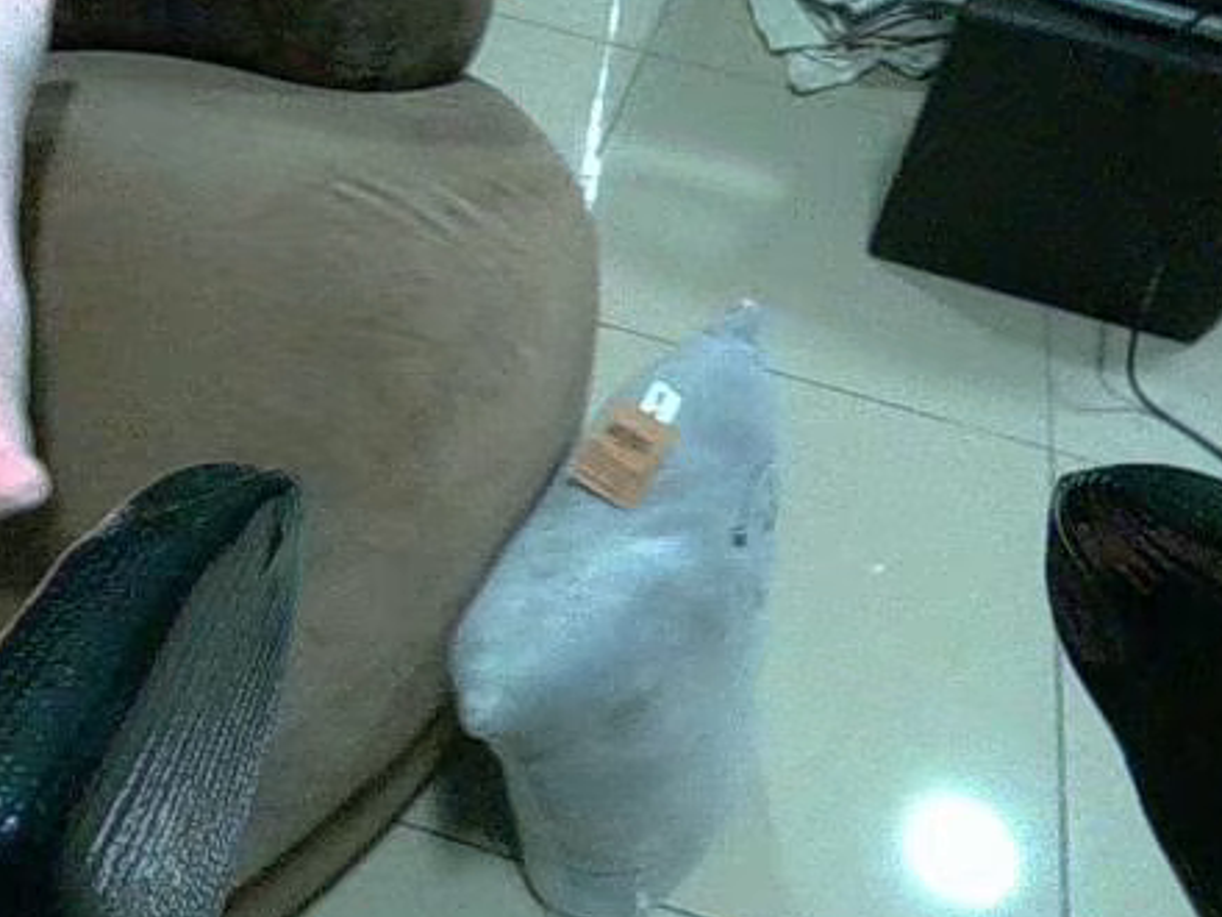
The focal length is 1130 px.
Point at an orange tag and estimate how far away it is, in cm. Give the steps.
Pixel: (620, 459)
Edges: (599, 496), (643, 413)
Apparent span = sqrt((643 - 599)^2 + (496 - 413)^2) = 94 px
Physical span ≈ 4.7 cm
Depth = focal length * physical span / apparent span = 1130 * 4.7 / 94 = 56.5 cm
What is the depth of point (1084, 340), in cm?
119.0
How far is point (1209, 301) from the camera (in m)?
1.162
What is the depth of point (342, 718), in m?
0.505
